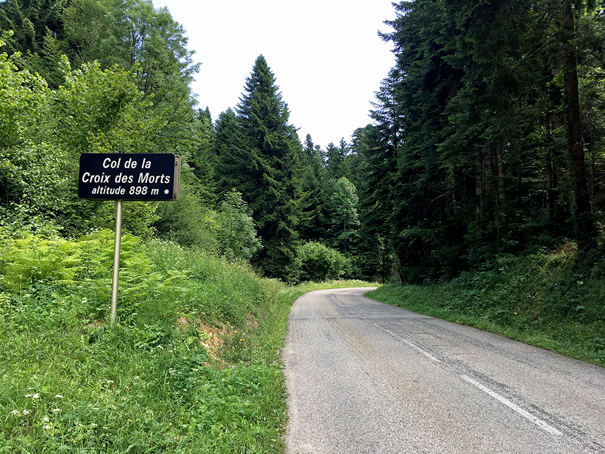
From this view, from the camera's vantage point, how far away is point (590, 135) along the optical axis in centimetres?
1070

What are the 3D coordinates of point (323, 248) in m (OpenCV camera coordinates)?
(2.84, 2.84, 43.81)

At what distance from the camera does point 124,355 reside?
4012mm

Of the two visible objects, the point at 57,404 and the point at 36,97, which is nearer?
the point at 57,404

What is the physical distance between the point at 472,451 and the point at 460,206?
15.4 metres

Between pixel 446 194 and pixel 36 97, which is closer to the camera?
pixel 36 97

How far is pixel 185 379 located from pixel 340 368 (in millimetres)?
2732

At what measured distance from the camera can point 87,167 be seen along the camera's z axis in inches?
191

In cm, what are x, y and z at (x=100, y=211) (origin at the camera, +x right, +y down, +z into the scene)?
(-650, -50, 1066)

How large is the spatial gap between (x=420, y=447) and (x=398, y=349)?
12.0ft

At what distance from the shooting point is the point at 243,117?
33.2 metres

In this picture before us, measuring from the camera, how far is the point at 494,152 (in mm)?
14453

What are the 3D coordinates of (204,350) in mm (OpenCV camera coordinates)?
(-1423, 1793, 4820)

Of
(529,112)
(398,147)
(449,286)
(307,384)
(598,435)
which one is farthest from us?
(398,147)

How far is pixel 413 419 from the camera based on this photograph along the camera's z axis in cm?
371

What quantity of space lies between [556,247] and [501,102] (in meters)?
5.31

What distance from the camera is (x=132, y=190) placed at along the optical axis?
15.8 ft

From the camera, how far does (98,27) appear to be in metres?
21.8

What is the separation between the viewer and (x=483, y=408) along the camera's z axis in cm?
391

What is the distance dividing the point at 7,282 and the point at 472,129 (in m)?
12.9

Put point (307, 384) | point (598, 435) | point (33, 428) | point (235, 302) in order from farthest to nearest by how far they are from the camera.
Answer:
1. point (235, 302)
2. point (307, 384)
3. point (598, 435)
4. point (33, 428)

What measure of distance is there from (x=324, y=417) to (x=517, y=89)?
10.7 m

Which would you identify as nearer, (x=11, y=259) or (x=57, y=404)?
(x=57, y=404)
